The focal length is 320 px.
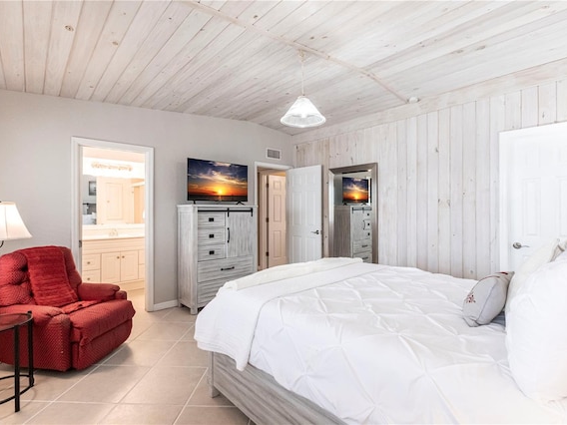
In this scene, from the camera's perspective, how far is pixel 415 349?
1.18 meters

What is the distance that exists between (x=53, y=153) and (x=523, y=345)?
4.25m

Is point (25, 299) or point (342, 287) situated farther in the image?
point (25, 299)

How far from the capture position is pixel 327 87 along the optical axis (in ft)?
11.0

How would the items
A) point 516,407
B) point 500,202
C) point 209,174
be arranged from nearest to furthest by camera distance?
point 516,407 < point 500,202 < point 209,174

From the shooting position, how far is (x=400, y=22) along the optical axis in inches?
85.1

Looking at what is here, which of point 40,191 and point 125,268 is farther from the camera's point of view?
point 125,268

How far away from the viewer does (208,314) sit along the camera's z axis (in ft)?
6.66

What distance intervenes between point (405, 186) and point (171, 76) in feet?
9.51

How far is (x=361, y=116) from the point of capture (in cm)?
430

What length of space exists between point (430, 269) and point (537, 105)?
1.95 metres

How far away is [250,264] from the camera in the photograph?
4475 millimetres

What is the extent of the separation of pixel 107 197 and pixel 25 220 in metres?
2.02

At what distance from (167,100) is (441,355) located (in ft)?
12.4

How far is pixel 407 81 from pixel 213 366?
10.3ft

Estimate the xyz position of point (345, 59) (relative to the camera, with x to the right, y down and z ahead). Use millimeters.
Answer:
(544, -1329, 2718)

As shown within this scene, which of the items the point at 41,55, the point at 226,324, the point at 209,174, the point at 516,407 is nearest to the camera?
the point at 516,407

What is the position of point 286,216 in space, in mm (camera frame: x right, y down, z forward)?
(67, 75, 5387)

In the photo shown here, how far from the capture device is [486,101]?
3188mm

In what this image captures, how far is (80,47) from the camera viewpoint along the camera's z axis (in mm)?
2482

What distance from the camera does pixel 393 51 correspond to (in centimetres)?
258

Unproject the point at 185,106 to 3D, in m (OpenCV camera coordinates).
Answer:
(-1.25, -1.35, 4.05)

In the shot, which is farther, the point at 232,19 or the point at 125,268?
the point at 125,268
